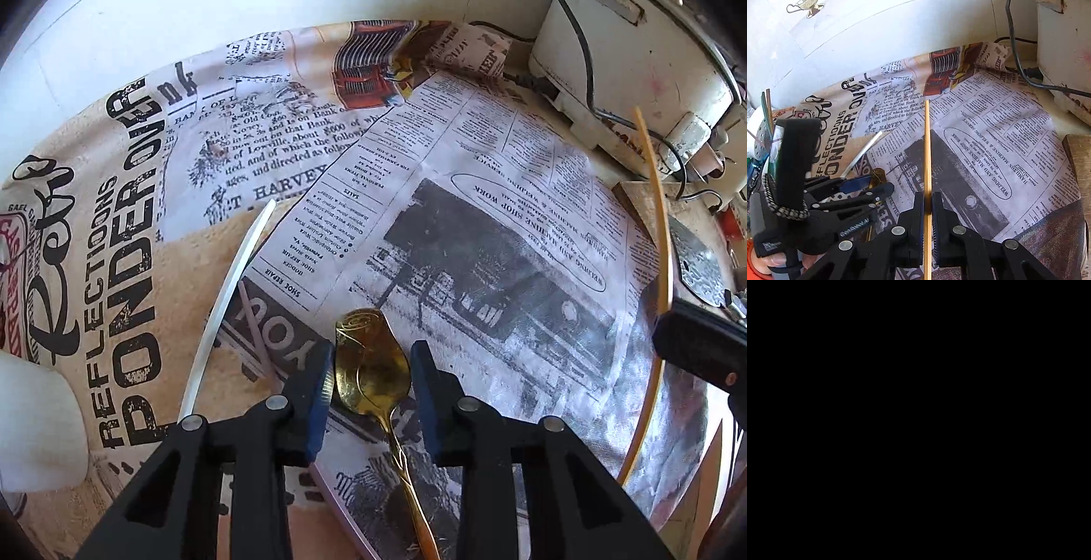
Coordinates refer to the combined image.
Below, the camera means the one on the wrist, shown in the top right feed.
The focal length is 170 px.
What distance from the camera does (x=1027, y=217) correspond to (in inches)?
5.44

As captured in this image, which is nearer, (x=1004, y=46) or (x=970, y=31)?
(x=1004, y=46)

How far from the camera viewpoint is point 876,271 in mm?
47

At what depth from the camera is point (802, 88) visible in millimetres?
397

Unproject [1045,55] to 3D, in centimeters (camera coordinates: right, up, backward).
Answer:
(19.2, 13.6, -17.9)

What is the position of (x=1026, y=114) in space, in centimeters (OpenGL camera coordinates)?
(16.1, 4.2, -21.2)

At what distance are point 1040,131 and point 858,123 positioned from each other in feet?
1.077

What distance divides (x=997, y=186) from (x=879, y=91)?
32.5 cm

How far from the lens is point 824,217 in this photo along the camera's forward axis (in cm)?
11.1

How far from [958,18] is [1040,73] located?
0.598 feet

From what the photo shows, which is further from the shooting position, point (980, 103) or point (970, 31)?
point (970, 31)

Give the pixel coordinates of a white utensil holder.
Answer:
(763, 143)

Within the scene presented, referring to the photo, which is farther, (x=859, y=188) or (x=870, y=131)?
(x=870, y=131)

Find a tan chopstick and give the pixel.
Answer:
(927, 153)

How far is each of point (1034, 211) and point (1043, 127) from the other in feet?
0.395

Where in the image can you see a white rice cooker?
(1086, 48)

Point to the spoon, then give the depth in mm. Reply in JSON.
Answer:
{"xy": [878, 176], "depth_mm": 227}

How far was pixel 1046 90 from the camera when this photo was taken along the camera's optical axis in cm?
22.4

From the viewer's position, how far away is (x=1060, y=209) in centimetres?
12.2

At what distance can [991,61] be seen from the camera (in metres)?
0.265

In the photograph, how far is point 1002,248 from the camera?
0.185 feet
